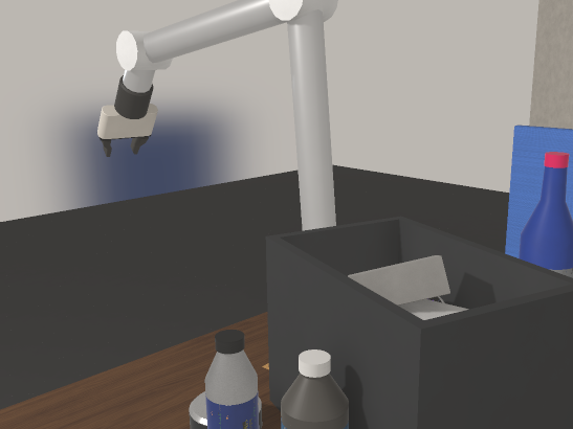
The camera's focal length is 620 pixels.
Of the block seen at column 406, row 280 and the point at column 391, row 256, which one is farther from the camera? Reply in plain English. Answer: The point at column 391, row 256 lies farther out.
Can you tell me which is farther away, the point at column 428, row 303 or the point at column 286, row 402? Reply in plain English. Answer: That would be the point at column 428, row 303.
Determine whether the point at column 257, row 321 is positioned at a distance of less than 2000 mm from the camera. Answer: yes
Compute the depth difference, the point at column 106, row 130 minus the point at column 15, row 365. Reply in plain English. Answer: Close to -1437 mm.
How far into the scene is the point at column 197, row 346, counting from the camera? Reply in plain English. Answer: 954 mm.
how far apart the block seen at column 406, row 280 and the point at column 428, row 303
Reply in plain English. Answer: Straight line: 50 mm.
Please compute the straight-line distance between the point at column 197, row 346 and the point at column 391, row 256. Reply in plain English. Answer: Estimated: 339 mm.
